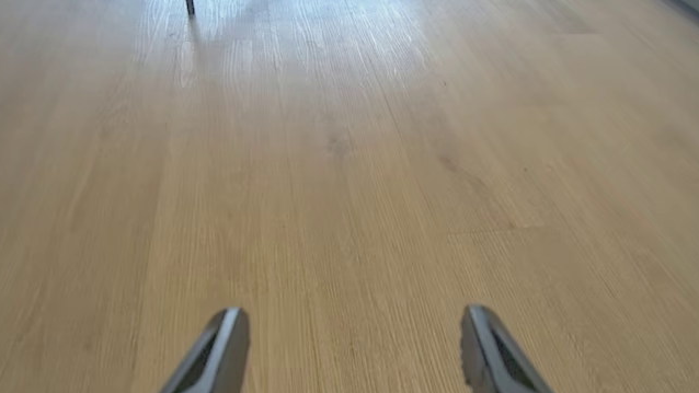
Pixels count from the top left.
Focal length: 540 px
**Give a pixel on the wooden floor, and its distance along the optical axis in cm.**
(x=114, y=161), 82.2 cm

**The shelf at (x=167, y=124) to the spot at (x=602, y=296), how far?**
not visible

